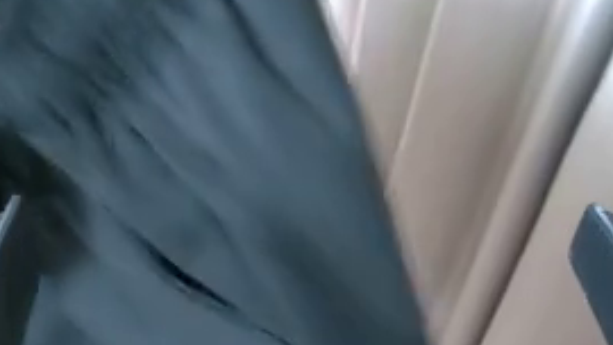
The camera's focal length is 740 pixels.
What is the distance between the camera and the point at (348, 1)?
roughly 115.2 cm
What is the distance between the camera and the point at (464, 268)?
roughly 105.8 cm
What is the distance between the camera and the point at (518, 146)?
roughly 86.8 cm
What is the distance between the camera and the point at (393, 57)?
roughly 106.4 cm
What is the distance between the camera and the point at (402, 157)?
roughly 105.5 cm
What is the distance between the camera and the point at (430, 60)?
roughly 96.5 cm
